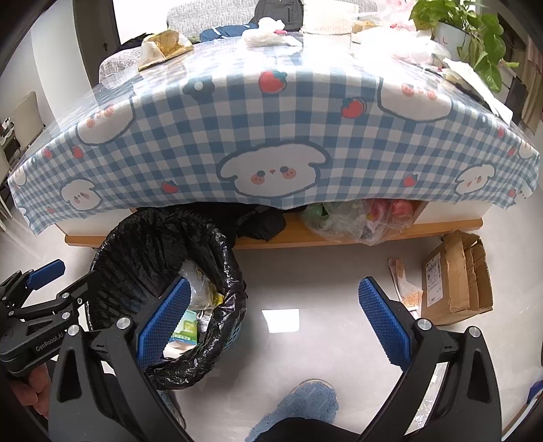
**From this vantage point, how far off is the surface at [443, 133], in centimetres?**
approximately 17.4 centimetres

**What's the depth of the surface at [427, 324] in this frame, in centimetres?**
approximately 6.1 centimetres

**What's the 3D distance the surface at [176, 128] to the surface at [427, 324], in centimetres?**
approximately 24.0 centimetres

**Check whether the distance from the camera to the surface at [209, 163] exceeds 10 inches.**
no

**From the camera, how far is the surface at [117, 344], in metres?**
approximately 0.049 metres

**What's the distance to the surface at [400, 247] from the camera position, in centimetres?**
approximately 54.2 centimetres

